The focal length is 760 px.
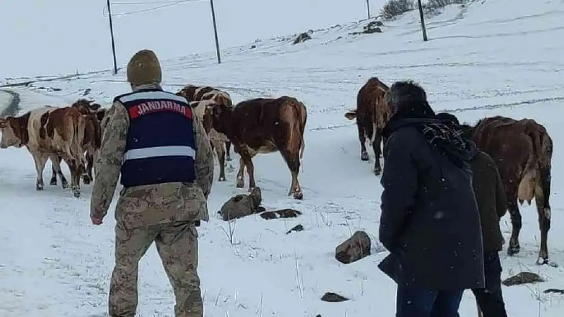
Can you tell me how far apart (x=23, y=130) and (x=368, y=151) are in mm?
7258

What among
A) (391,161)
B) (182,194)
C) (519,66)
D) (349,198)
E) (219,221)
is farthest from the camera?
(519,66)

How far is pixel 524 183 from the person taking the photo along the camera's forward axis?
8695 millimetres

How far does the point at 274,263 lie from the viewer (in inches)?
337

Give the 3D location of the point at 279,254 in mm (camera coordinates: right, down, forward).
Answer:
(-27, 1132, 8945)

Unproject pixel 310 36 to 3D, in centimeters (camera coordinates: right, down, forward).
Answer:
(218, -929, 5791)

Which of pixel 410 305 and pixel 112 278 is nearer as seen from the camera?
pixel 410 305

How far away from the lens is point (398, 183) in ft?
13.9

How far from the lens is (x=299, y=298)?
7.23m

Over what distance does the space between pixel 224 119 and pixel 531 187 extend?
7.60 m

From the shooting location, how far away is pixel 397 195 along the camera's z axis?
167 inches

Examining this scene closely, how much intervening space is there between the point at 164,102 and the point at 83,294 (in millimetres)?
2750

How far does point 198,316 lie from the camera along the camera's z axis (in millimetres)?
5387

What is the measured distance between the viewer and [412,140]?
4281 millimetres

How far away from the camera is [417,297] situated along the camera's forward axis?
445cm

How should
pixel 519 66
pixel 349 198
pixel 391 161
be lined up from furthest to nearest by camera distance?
pixel 519 66 > pixel 349 198 > pixel 391 161

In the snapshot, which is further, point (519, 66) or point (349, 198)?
point (519, 66)

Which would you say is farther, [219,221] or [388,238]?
[219,221]

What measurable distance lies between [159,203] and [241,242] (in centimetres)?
465

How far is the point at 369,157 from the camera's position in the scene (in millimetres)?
16203

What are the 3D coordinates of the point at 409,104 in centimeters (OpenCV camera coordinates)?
(74, -32, 446)

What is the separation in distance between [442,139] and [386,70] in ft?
99.0

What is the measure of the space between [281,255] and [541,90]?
17.6 metres
